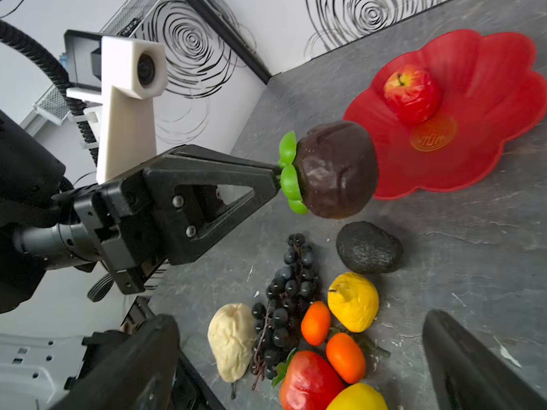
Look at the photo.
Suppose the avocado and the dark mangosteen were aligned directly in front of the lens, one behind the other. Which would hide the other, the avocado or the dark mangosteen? the dark mangosteen
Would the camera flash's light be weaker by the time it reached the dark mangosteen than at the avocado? no
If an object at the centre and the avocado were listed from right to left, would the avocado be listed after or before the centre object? before
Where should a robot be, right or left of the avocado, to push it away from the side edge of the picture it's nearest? right
